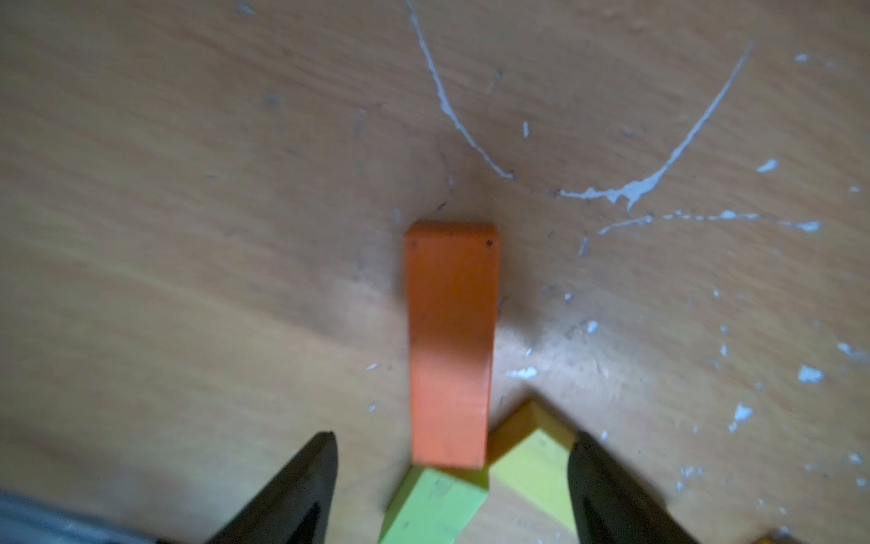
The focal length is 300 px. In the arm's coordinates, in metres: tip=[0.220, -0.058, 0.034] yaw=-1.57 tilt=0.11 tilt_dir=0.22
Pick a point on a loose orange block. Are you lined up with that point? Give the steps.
Loose orange block: pixel (449, 340)
Where the gripper would land: (446, 410)
Gap right in the picture: about 0.001 m
Gap up in the picture: about 0.027 m
Picture right, in the arm's axes = (cos(yaw), sin(yaw)) = (cos(-1.57), sin(-1.57)) = (0.001, -1.000)
Picture up, in the arm's axes = (-sin(yaw), cos(yaw)) = (1.000, 0.001)
Move = gap right * picture right + gap up * picture up = 0.001 * (0.001, -1.000) + 0.027 * (1.000, 0.001) = (0.027, -0.001) m
Target = tip + move = (0.220, -0.058) + (0.027, -0.001) = (0.247, -0.059) m
Length of the move = sqrt(0.027^2 + (-0.001)^2) = 0.027 m
Lined up (within 0.02 m)? 0.027 >= 0.02, so no
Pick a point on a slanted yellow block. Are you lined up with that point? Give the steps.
Slanted yellow block: pixel (532, 457)
Where the gripper would land: (446, 410)
Gap right in the picture: about 0.033 m
Gap up in the picture: about -0.025 m
Picture right, in the arm's axes = (cos(yaw), sin(yaw)) = (cos(-1.57), sin(-1.57)) = (0.001, -1.000)
Picture up, in the arm's axes = (-sin(yaw), cos(yaw)) = (1.000, 0.001)
Move = gap right * picture right + gap up * picture up = 0.033 * (0.001, -1.000) + (-0.025) * (1.000, 0.001) = (-0.025, -0.033) m
Target = tip + move = (0.220, -0.058) + (-0.025, -0.033) = (0.195, -0.091) m
Length of the move = sqrt((-0.025)^2 + (-0.033)^2) = 0.041 m
Lined up (within 0.02 m)? 0.041 >= 0.02, so no
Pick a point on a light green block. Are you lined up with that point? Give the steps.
Light green block: pixel (432, 507)
Where the gripper would land: (446, 410)
Gap right in the picture: about -0.007 m
Gap up in the picture: about -0.052 m
Picture right, in the arm's axes = (cos(yaw), sin(yaw)) = (cos(-1.57), sin(-1.57)) = (0.001, -1.000)
Picture up, in the arm's axes = (-sin(yaw), cos(yaw)) = (1.000, 0.001)
Move = gap right * picture right + gap up * picture up = -0.007 * (0.001, -1.000) + (-0.052) * (1.000, 0.001) = (-0.052, 0.007) m
Target = tip + move = (0.220, -0.058) + (-0.052, 0.007) = (0.168, -0.051) m
Length of the move = sqrt((-0.052)^2 + 0.007^2) = 0.052 m
Lined up (within 0.02 m)? 0.052 >= 0.02, so no
